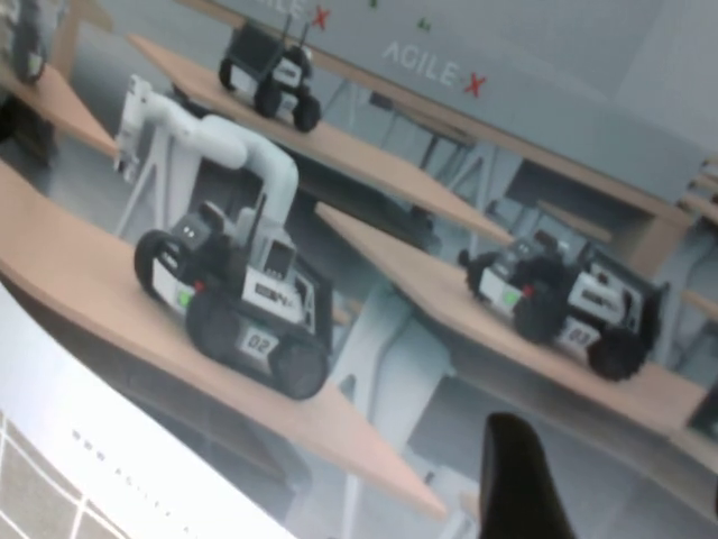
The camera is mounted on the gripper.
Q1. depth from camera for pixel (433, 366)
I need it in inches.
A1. 6.2 inches

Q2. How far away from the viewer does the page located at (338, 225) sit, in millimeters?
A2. 163 millimeters

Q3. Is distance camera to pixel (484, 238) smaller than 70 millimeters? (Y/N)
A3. N

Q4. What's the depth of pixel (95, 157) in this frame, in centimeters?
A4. 19.8 centimeters

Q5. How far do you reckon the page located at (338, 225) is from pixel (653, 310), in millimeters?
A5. 72 millimeters

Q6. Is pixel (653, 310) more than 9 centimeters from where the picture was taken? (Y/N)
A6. Y

